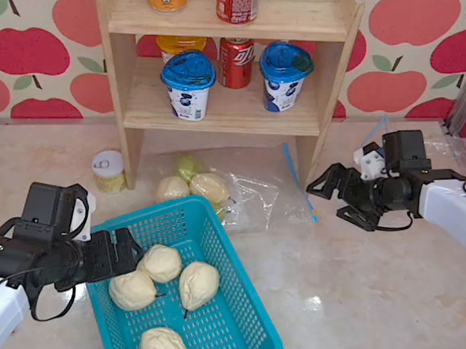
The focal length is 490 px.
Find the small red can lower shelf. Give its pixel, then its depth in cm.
(235, 56), 92.2 cm
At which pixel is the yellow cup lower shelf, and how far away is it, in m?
(168, 46), 0.932 m
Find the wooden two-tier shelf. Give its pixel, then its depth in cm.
(238, 113), 95.5 cm
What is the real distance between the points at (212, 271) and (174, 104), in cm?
31.7
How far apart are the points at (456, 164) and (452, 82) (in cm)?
19.8
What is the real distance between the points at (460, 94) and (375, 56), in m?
0.250
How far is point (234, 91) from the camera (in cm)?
98.8
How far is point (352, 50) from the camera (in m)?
0.780
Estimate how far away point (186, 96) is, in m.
0.884
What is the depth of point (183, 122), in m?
0.939
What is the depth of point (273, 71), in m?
0.877
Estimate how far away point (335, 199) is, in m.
1.072
